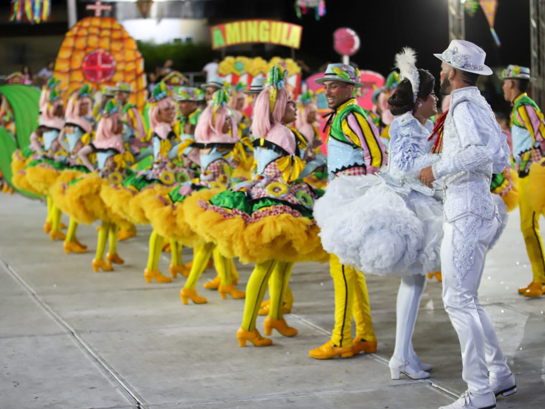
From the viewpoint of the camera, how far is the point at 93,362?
5312 mm

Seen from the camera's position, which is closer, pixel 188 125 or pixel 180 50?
pixel 188 125

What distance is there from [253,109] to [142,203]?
215 centimetres

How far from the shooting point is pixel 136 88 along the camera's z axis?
20.9 metres

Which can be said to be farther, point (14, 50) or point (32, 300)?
point (14, 50)

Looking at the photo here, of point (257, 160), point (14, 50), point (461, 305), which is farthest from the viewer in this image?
point (14, 50)

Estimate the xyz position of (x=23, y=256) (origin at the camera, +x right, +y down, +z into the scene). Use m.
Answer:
(-3.32, 0.69, 10.16)

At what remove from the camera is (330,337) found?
598cm

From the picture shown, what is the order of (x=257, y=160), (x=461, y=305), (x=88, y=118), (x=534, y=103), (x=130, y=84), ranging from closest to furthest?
(x=461, y=305), (x=257, y=160), (x=534, y=103), (x=88, y=118), (x=130, y=84)

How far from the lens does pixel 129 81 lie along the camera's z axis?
68.1ft

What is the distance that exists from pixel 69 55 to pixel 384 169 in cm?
1669

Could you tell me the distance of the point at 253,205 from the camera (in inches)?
218

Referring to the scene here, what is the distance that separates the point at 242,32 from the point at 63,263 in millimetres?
16197

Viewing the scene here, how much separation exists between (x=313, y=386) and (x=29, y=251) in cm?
684

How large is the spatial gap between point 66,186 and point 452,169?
662cm

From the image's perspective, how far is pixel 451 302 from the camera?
412 cm

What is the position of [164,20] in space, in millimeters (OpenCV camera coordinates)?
(-3684, -6275, 25999)

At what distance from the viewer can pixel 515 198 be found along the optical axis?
7.65 m

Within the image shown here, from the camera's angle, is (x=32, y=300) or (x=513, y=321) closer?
(x=513, y=321)

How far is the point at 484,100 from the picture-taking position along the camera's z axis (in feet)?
13.4

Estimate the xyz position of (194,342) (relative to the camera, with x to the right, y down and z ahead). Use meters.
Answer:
(-0.60, 1.06, 5.84)

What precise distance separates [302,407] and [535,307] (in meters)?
3.28

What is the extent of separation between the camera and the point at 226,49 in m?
26.7
